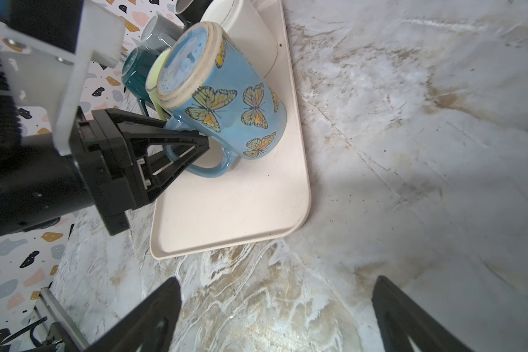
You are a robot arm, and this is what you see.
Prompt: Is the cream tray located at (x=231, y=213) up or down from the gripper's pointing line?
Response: To aim directly at the cream tray located at (x=231, y=213), the end effector must shift, in its own frame, down.

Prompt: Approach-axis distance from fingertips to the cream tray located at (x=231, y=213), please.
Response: The cream tray located at (x=231, y=213) lies ahead of the gripper tips, along the gripper axis, by 13.8 cm.

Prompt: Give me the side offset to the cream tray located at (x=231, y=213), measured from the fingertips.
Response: The side offset from the fingertips to the cream tray located at (x=231, y=213) works out to 5.9 cm to the left.

